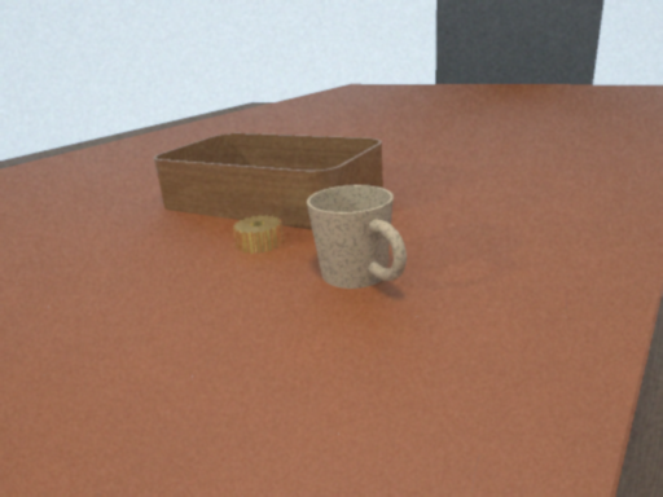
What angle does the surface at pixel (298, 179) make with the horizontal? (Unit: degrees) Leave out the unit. 90
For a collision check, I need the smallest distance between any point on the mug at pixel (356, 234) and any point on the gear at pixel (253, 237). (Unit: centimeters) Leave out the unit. 7
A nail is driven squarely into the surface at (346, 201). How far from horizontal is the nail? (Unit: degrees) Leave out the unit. 5
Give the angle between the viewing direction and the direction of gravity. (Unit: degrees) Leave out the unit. 66
